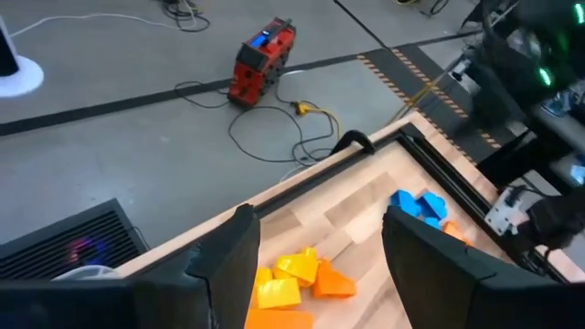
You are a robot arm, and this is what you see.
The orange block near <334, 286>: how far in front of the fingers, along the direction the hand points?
About 275mm.
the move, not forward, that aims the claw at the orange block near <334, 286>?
Go 50mm right and 278mm down.
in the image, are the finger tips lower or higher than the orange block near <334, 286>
The finger tips are higher in the image.
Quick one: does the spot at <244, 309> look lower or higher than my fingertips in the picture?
The spot at <244, 309> is lower in the picture.
